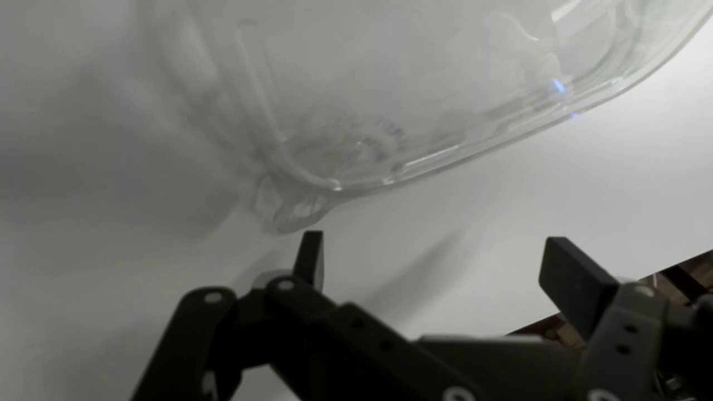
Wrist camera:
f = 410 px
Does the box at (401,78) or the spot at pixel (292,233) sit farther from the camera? spot at pixel (292,233)
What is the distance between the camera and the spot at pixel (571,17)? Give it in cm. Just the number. 15.8
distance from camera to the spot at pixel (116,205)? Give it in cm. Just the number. 14.7
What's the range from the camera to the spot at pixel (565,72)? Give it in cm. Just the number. 17.5
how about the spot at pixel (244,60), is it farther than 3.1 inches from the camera yes
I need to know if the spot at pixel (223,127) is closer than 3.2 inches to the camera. no
